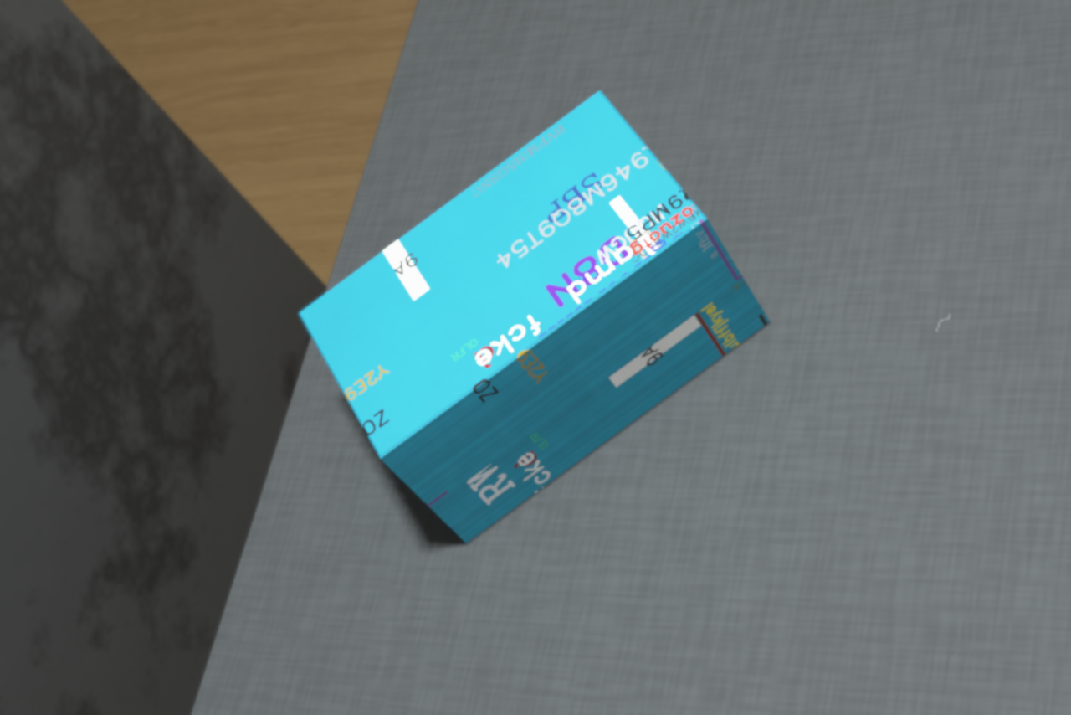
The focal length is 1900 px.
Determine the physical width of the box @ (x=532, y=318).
I'd estimate 13.4 centimeters.
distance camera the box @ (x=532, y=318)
63.4 centimeters, roughly.
